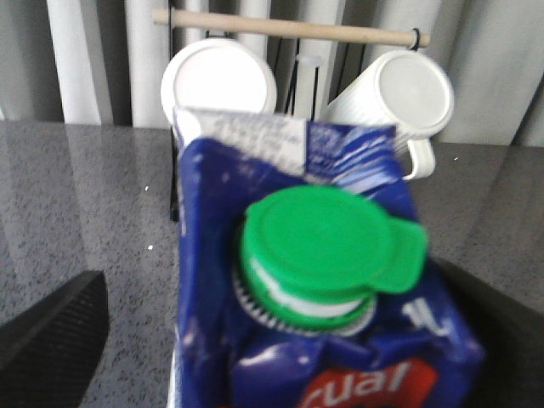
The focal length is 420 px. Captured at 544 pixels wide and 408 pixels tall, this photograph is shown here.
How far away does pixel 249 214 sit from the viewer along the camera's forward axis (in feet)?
0.288

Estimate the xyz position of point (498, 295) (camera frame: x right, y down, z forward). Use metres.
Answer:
(0.043, 0.021, 0.081)

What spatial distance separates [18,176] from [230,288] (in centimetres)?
41.8

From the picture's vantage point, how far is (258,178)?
0.102m

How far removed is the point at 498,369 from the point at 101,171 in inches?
17.13

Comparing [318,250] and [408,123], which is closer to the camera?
[318,250]

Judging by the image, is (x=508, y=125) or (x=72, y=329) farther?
(x=508, y=125)

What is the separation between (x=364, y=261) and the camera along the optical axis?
0.255ft

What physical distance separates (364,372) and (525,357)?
28 mm

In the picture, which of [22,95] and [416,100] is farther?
[22,95]

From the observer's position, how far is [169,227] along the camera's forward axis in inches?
14.98

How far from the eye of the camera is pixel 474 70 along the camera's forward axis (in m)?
0.575

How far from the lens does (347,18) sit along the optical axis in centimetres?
50.2

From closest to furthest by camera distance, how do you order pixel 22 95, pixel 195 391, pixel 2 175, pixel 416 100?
pixel 195 391 < pixel 416 100 < pixel 2 175 < pixel 22 95

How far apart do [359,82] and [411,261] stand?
0.282 metres

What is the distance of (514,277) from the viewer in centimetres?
38.2

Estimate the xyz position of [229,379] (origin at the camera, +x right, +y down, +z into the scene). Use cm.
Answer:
(-0.8, 3.5, 7.6)

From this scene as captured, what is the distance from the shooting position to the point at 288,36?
371 millimetres

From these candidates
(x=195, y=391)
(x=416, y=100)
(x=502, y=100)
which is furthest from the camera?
(x=502, y=100)

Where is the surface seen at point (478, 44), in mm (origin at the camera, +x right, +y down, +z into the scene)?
(274, -187, 559)

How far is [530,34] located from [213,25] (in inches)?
16.78

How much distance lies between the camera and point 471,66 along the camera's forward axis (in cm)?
57.4

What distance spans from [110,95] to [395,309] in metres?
0.517
